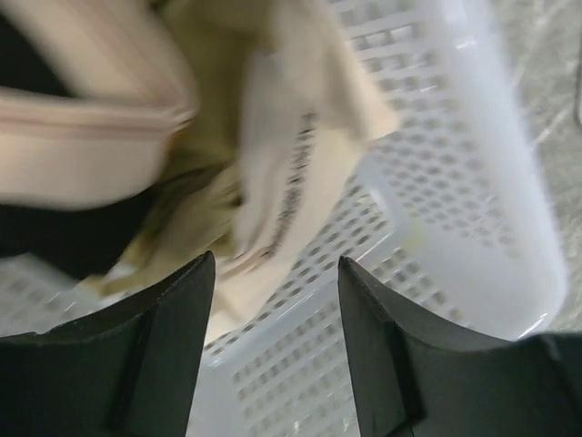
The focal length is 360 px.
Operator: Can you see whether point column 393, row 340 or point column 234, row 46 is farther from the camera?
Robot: point column 234, row 46
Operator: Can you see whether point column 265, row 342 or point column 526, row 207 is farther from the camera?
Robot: point column 265, row 342
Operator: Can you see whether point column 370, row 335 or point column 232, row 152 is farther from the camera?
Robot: point column 232, row 152
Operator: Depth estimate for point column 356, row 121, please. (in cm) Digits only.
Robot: 15.3
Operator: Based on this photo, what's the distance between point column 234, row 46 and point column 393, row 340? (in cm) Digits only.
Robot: 14.7
